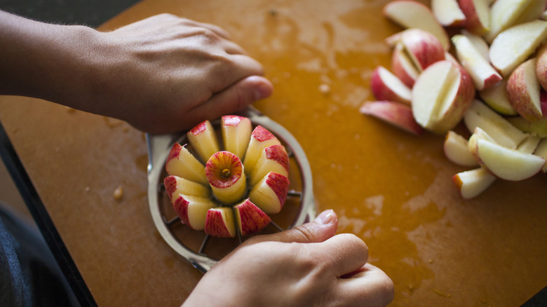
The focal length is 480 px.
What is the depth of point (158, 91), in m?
0.329
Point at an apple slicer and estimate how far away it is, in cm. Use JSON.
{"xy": [202, 241], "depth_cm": 34.5}
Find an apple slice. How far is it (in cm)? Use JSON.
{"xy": [505, 160], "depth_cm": 33.5}
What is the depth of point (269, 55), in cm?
40.4
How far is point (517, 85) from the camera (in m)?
0.342
